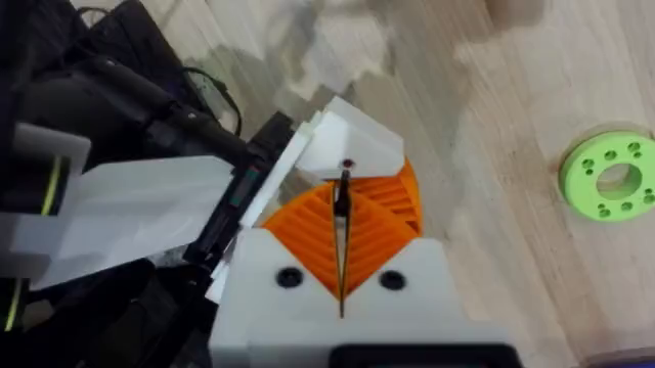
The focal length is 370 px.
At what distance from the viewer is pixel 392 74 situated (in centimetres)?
36.5

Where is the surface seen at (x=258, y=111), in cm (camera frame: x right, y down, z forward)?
(-7.9, -7.2, 40.3)

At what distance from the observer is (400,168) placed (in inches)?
8.19

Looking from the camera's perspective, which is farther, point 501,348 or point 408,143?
point 408,143

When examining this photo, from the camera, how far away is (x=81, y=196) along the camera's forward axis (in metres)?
0.142

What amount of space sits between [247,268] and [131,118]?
0.137 m

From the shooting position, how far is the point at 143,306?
5.675 ft

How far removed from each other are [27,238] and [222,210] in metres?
0.096

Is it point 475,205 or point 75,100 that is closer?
point 75,100

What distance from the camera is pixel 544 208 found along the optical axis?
0.393 meters

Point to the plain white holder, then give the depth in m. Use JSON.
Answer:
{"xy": [351, 146], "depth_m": 0.203}

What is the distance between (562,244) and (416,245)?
35.0 cm

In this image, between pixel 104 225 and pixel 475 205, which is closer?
pixel 104 225

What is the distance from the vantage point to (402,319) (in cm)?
10.6

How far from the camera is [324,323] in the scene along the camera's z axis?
0.099m

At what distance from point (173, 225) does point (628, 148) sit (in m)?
0.389

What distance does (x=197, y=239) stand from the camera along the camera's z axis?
233mm

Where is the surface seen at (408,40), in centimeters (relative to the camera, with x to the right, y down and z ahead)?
(7.2, -13.0, 35.1)
